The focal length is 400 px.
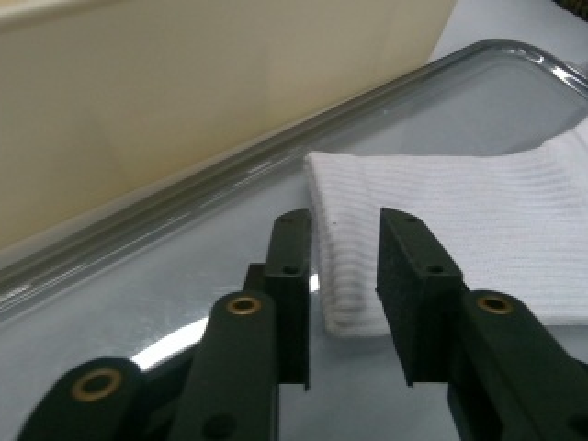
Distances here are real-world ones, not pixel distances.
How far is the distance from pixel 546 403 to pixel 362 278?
6.0 cm

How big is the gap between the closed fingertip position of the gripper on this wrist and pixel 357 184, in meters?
0.028

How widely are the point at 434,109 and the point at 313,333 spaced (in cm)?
12.2

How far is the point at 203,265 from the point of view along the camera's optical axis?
0.139 m

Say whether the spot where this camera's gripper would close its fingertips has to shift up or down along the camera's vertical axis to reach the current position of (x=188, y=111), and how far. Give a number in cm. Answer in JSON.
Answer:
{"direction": "up", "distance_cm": 4.4}

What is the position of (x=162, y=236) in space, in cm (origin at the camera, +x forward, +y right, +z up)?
(14.4, -4.7, -0.6)

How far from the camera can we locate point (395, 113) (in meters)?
0.183

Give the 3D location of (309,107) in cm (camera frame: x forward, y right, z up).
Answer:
(17.0, 0.7, 4.8)

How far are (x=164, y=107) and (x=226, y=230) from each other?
1.86 inches

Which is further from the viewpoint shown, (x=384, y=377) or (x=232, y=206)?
(x=232, y=206)

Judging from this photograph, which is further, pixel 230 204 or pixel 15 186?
pixel 230 204

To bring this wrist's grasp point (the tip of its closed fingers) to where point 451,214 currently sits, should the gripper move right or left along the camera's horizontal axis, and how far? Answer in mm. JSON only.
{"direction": "right", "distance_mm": 43}

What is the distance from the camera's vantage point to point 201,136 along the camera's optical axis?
145 millimetres

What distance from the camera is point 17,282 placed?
13.2 cm

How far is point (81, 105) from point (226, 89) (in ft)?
0.148

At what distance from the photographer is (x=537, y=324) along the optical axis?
61 millimetres

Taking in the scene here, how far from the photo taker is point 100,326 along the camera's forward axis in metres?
0.126

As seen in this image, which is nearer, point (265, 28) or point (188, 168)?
point (265, 28)

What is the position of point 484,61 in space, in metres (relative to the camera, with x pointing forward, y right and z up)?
(0.207, 0.100, 0.084)

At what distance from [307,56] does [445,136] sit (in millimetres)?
75

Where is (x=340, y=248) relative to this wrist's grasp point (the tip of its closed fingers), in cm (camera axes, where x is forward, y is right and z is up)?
(-0.4, 0.0, 0.0)

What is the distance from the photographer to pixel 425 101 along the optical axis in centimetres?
18.9

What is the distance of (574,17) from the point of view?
238 mm

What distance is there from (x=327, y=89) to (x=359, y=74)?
1.7cm

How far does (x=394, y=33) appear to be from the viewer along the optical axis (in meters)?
0.164
